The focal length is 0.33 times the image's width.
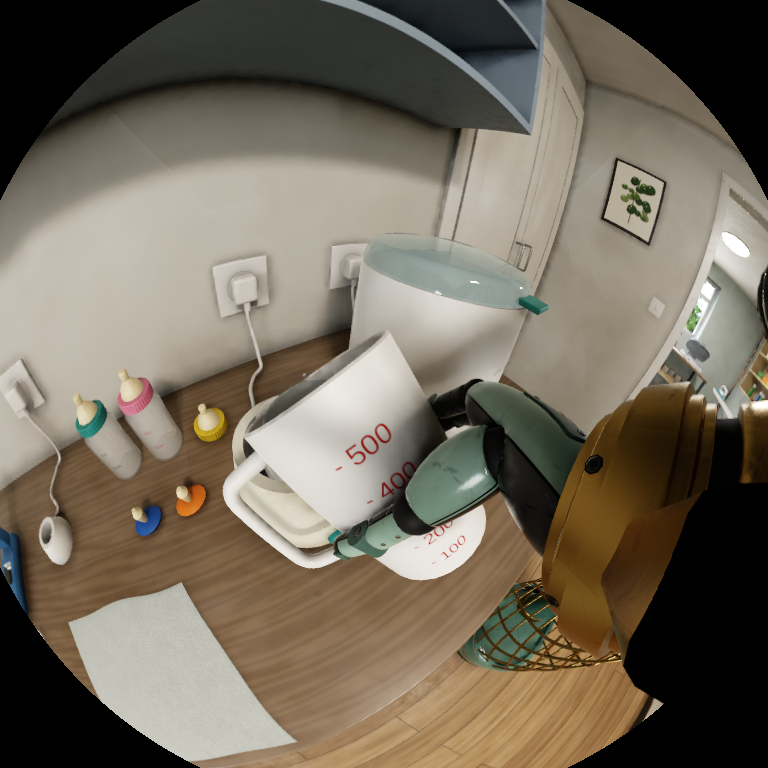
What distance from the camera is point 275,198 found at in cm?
27.7

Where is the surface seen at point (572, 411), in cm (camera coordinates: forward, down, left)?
(134.8, 17.9, -122.5)

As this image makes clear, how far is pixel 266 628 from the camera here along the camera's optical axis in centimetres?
14.2

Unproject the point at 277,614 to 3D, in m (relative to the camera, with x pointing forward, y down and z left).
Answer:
(0.156, 0.216, 0.100)

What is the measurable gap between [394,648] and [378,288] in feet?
1.163

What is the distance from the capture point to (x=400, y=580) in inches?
8.00

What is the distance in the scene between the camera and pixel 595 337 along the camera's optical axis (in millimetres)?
1093

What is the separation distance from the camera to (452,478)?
0.238 feet

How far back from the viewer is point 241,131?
17.5 centimetres

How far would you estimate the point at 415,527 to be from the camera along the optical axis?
81mm

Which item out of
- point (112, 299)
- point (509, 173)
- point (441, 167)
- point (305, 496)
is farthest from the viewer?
point (509, 173)

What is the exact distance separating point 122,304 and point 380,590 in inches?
18.36

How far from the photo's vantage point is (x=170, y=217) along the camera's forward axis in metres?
0.194

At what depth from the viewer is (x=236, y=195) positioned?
23.8 centimetres

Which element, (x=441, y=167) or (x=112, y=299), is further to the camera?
(x=441, y=167)

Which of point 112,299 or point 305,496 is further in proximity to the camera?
point 112,299

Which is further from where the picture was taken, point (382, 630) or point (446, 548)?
point (382, 630)

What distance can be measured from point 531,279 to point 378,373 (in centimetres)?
139.1

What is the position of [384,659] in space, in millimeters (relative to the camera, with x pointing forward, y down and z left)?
(137, 252, 0)

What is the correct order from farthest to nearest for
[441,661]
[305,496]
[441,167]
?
[441,167]
[441,661]
[305,496]

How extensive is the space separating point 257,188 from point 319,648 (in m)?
0.534

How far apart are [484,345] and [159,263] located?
0.415 m

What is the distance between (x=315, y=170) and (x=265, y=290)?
0.206 m
